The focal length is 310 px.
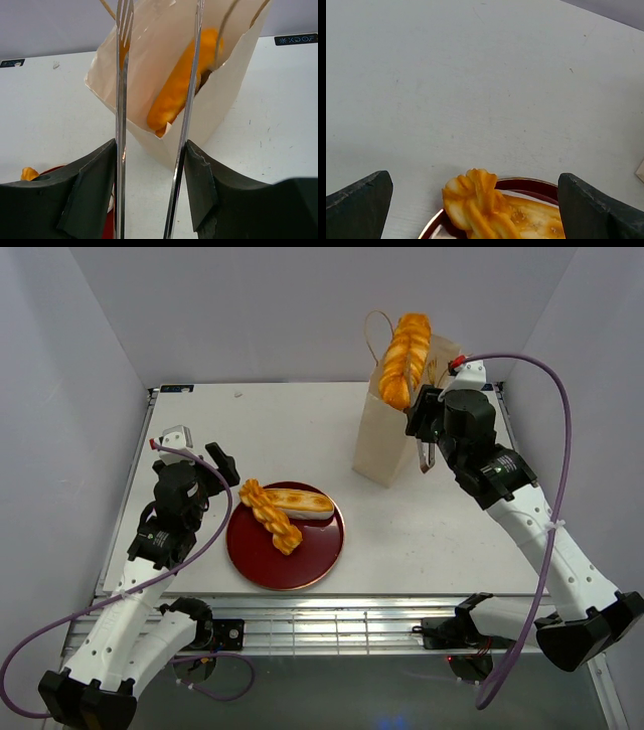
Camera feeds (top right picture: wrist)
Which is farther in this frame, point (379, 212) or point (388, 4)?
point (388, 4)

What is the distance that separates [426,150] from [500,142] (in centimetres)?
10.9

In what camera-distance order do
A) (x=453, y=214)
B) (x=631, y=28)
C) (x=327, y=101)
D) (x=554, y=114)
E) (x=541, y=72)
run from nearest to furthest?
1. (x=453, y=214)
2. (x=327, y=101)
3. (x=554, y=114)
4. (x=541, y=72)
5. (x=631, y=28)

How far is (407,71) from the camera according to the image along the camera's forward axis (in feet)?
1.499

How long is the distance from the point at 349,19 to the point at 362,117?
167mm

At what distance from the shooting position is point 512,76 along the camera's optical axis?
1.669ft

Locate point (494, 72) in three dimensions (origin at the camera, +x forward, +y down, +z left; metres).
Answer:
(0.502, -0.075, -0.016)

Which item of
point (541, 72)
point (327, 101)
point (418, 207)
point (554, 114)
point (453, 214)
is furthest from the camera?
point (541, 72)

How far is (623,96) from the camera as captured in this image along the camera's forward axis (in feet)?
1.843

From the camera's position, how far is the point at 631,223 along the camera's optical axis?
83 millimetres

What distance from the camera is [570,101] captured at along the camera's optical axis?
519 millimetres

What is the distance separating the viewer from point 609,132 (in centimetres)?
51.3

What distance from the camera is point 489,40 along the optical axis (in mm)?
530

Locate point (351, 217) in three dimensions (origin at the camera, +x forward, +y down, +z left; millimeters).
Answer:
(101, 34, 46)

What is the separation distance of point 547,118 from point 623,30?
1.002ft

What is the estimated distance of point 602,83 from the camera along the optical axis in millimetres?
561

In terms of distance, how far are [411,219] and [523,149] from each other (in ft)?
0.619

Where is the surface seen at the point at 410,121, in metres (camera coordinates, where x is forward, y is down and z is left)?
(0.421, 0.003, 0.103)

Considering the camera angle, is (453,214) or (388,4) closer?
(453,214)

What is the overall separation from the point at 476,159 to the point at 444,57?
0.567ft

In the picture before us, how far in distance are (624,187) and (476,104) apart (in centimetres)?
26.6

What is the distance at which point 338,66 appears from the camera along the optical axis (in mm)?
430
